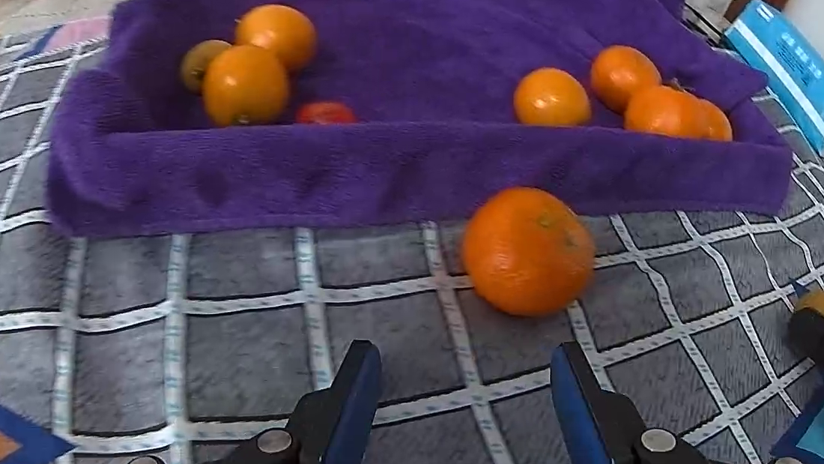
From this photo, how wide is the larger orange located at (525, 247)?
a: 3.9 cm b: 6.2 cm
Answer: a: 3.9 cm
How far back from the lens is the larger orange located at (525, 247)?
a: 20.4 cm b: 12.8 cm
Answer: b: 12.8 cm
